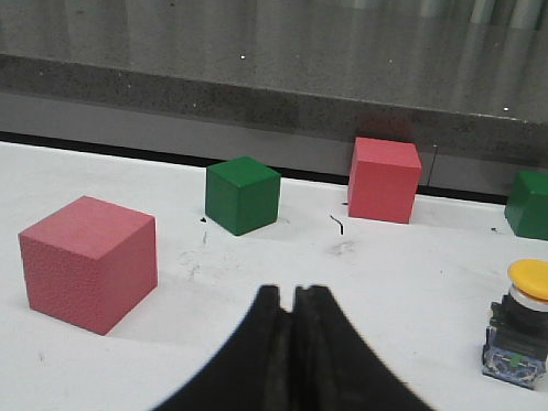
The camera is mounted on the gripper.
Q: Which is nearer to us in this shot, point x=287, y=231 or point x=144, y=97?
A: Point x=287, y=231
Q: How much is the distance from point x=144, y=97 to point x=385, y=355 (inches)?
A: ~14.2 in
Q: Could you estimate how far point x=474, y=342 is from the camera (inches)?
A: ~14.8 in
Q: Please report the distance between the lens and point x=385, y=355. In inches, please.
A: ~14.1 in
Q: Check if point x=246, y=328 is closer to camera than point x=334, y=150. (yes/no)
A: Yes
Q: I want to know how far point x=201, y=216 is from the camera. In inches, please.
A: ~19.5 in
